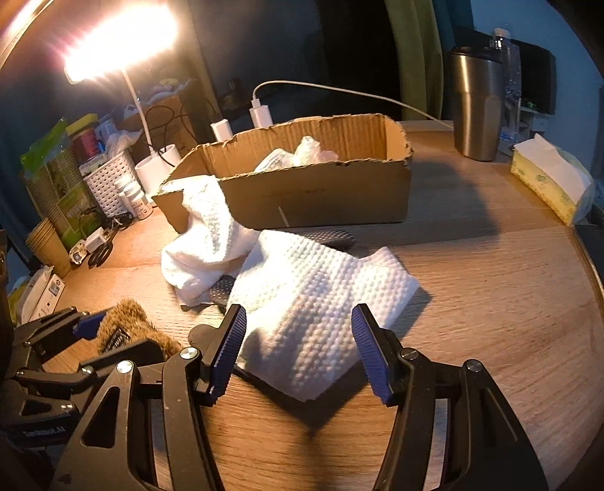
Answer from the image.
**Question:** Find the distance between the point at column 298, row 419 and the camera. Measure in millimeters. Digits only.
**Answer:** 106

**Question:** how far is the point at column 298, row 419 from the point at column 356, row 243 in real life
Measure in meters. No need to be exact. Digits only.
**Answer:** 0.14

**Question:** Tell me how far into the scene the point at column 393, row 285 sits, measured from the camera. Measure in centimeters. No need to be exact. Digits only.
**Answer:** 14

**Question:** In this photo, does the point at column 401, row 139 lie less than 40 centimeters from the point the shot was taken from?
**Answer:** Yep.

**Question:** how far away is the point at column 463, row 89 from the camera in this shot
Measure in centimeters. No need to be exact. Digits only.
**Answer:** 19

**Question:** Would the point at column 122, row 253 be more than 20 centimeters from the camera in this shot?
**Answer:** Yep.

